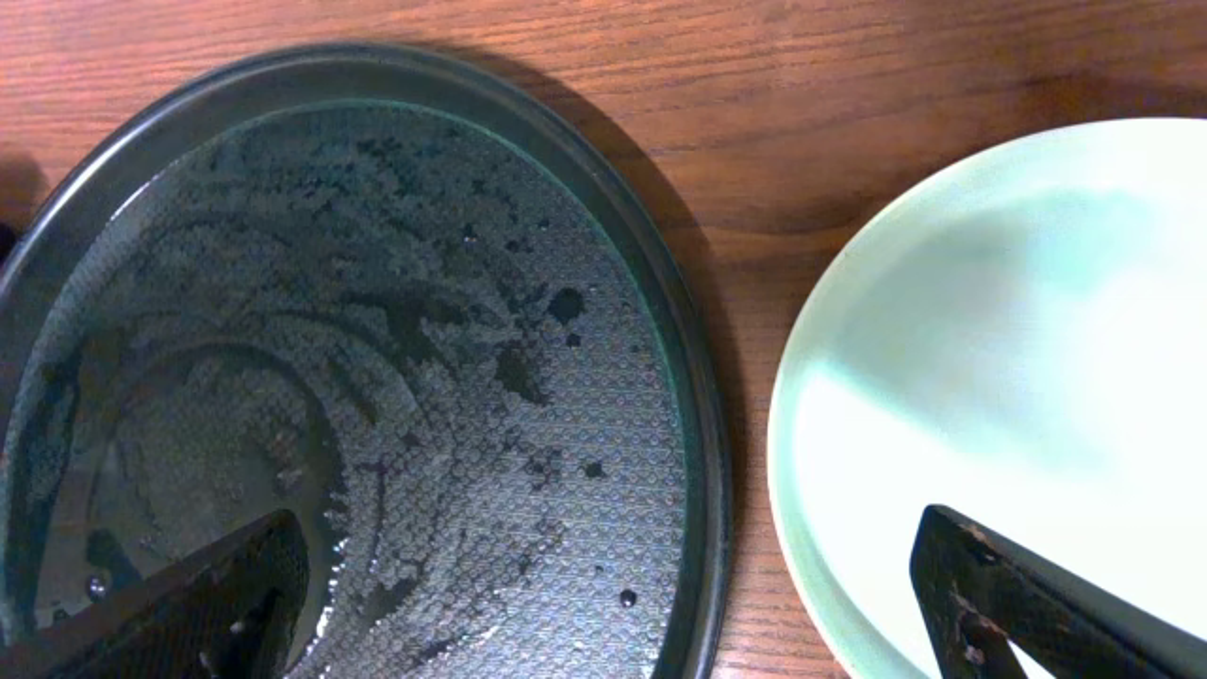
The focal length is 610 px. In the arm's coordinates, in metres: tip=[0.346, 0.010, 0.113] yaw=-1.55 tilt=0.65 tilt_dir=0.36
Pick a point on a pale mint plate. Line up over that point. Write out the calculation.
Pale mint plate: pixel (998, 378)
Where the gripper would land: (685, 500)
Gap right in the image ≈ 0.097 m
Gap up in the image ≈ 0.039 m
Image right, in the arm's axes = (cos(yaw), sin(yaw)) = (cos(-1.55), sin(-1.55)) = (0.021, -1.000)
Image up, in the arm's axes = (-sin(yaw), cos(yaw)) = (1.000, 0.021)
Move = gap right × image right + gap up × image up = 0.097 × (0.021, -1.000) + 0.039 × (1.000, 0.021) = (0.041, -0.096) m
Goal = tip + move = (0.346, 0.010) + (0.041, -0.096) = (0.387, -0.086) m
Distance to move = √(0.041² + (-0.096)²) = 0.104 m
Already lined up (within 0.02 m)? 0.104 ≥ 0.02, so no
